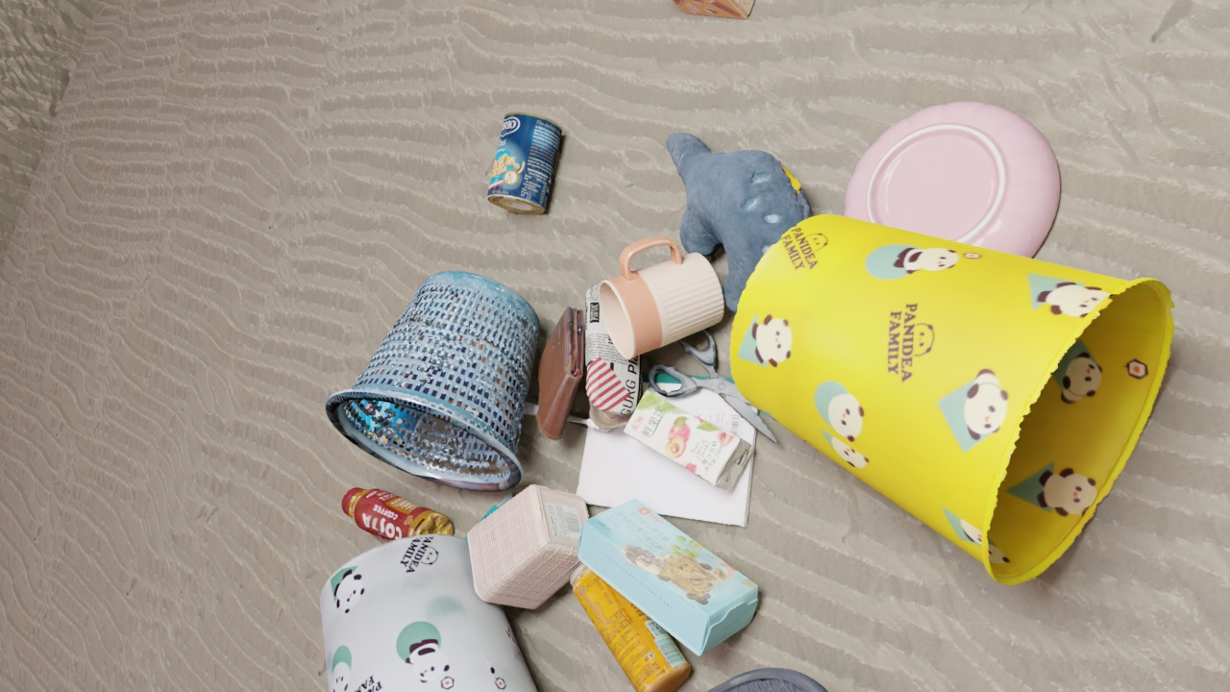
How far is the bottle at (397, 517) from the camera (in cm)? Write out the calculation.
Edge pixels: (347, 491), (453, 535)
True size ≈ 14.6 cm
Size in the image = √((453 − 347)² + (535 − 491)²) = 115 px
Focal length ≈ 880 px
Depth = focal length × true size ÷ size in the image = 880 × 14.6 ÷ 115 = 111.7 cm
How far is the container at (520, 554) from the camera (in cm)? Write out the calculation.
Edge pixels: (530, 484), (530, 609)
True size ≈ 13.4 cm
Size in the image = 609 − 484 = 125 px
Depth = focal length × true size ÷ size in the image = 880 × 13.4 ÷ 125 = 94.3 cm
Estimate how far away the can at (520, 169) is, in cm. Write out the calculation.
Edge pixels: (535, 115), (514, 212)
True size ≈ 12.5 cm
Size in the image = √((535 − 514)² + (212 − 115)²) = 99 px
Depth = focal length × true size ÷ size in the image = 880 × 12.5 ÷ 99 = 111.1 cm
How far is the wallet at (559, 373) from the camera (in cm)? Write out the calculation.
Edge pixels: (564, 310), (558, 439)
True size ≈ 14.4 cm
Size in the image = √((564 − 558)² + (439 − 310)²) = 129 px
Depth = focal length × true size ÷ size in the image = 880 × 14.4 ÷ 129 = 98.2 cm
